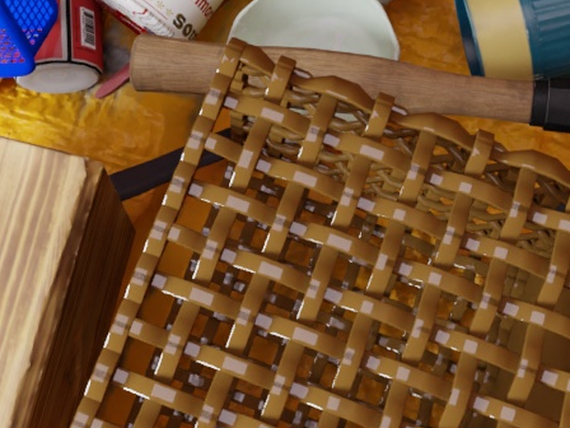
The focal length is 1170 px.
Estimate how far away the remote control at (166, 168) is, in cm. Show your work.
Edges: (116, 193), (217, 155)
True size parallel to the image plane ≈ 7.1 cm
Apparent size = √((217 − 116)² + (193 − 155)²) = 108 px
Distance = focal length × true size / apparent size = 1170 × 7.1 / 108 = 76.9 cm
